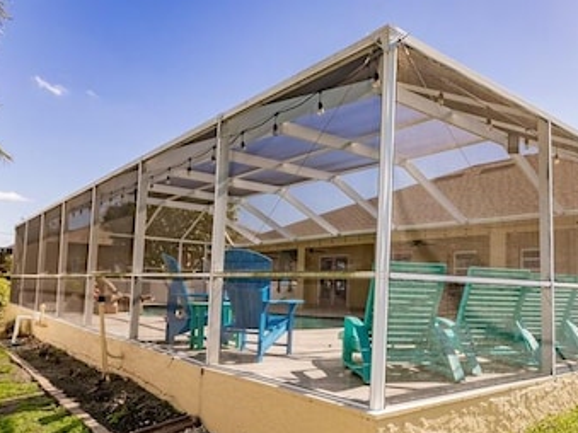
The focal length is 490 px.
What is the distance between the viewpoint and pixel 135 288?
24.6 feet

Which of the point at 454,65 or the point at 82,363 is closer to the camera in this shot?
the point at 454,65

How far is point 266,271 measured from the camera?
5.59 meters

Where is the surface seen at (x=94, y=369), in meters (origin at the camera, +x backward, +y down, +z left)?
(-8.63, 2.58, 3.17)

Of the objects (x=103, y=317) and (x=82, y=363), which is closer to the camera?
(x=103, y=317)

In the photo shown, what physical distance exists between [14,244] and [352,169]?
14226mm

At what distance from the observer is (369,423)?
3156 mm

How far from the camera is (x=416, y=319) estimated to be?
12.2ft

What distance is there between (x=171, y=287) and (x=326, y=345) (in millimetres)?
2305

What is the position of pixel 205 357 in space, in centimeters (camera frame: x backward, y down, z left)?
(-561, 160, 91)

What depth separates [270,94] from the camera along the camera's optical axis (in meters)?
4.81

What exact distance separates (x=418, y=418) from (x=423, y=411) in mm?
70

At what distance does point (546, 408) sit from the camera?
4398 mm

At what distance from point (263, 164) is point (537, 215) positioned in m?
3.82

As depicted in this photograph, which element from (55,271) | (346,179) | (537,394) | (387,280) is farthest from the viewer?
(55,271)

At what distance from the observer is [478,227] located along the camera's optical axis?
456 cm

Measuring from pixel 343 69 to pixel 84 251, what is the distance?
7.32 meters

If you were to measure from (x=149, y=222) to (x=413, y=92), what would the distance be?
5.39m

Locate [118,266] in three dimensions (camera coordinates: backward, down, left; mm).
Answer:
(-8409, 846, 2674)

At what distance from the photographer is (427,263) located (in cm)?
388

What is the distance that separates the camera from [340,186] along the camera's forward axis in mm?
7142

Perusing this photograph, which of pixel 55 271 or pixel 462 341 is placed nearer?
pixel 462 341

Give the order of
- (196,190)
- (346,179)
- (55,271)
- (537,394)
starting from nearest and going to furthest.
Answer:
(537,394) → (346,179) → (196,190) → (55,271)
